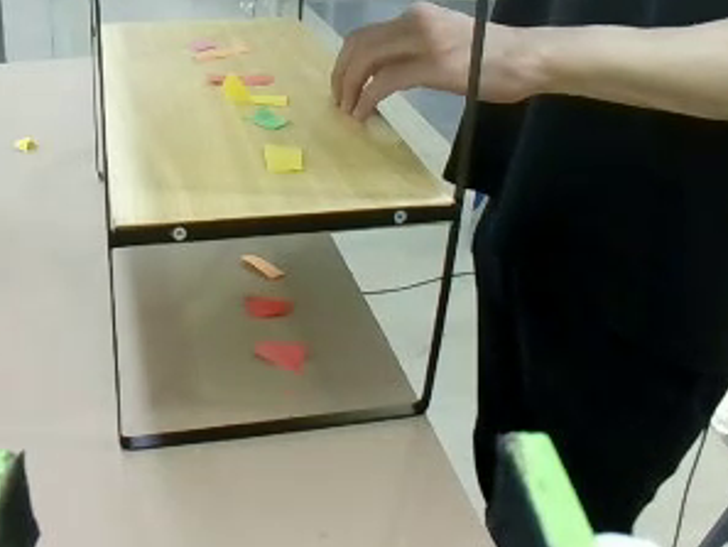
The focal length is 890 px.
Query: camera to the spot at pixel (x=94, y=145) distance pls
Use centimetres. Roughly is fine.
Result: 93 cm.
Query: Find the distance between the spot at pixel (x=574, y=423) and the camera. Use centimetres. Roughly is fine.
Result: I'd say 75 cm.
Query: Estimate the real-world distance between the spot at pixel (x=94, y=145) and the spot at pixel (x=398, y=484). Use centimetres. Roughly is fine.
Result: I get 58 cm.
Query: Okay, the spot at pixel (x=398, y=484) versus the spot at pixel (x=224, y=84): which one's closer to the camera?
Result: It looks like the spot at pixel (x=398, y=484) is nearer.
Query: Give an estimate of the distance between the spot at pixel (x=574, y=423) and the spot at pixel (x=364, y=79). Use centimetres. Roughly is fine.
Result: Straight line: 36 cm.
